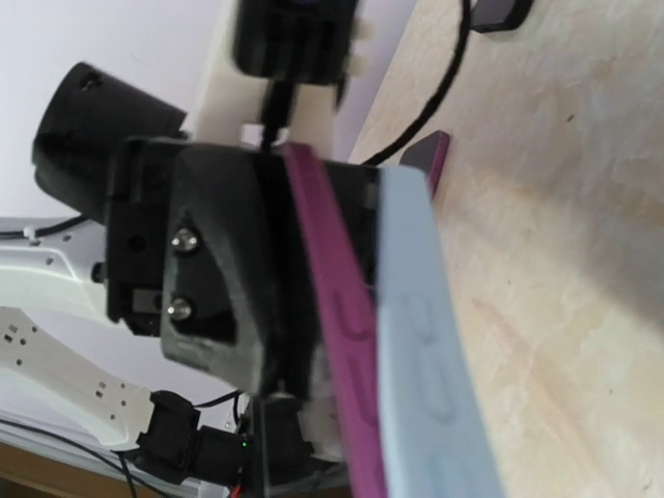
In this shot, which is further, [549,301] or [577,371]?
[549,301]

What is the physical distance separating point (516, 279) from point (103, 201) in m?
0.197

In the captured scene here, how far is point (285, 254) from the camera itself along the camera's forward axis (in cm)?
11.3

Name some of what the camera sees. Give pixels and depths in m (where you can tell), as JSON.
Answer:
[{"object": "phone", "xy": [423, 155], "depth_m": 0.398}, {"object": "case", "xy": [414, 341]}]

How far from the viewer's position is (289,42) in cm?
14.5

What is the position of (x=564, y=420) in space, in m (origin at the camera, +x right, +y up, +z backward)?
(0.090, -0.065, -0.185)

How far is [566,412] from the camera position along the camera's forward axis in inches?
7.33

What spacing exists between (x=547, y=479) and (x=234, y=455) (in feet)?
1.470

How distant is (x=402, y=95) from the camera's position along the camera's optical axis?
534mm

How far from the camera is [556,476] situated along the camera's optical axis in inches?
7.00

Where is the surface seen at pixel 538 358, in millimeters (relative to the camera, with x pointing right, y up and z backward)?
(90, -46, -213)

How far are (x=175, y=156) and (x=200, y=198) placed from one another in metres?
0.029

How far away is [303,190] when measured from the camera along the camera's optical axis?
105 millimetres

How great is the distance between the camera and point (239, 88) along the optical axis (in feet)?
0.562

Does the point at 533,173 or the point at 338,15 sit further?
the point at 533,173

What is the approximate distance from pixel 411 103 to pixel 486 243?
0.826 feet

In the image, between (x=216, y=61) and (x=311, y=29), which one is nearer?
(x=311, y=29)

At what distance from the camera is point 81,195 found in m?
0.228
